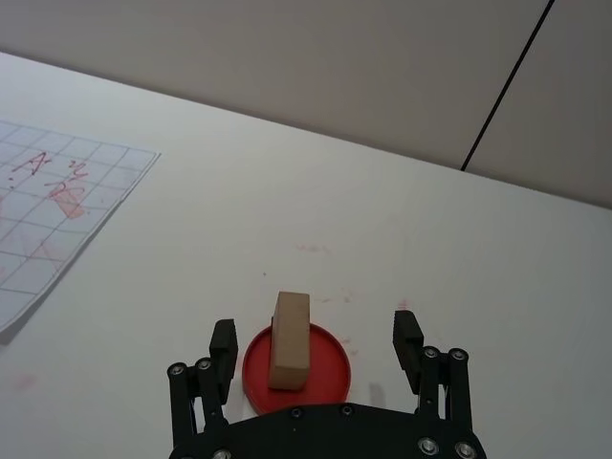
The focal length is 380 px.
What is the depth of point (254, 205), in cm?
32.7
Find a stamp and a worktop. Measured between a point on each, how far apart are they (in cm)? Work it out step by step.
Stamp: pixel (289, 338), depth ≈ 21.1 cm
Worktop: pixel (192, 201), depth ≈ 31.8 cm
Offset across the image ≈ 12.2 cm
Depth offset = 31.8 − 21.1 = 10.7 cm
Straight-line distance = √(offset across the image² + depth offset²) = √(12.2² + 10.7²) = 16.2 cm
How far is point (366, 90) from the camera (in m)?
0.43
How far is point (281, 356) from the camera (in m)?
0.20
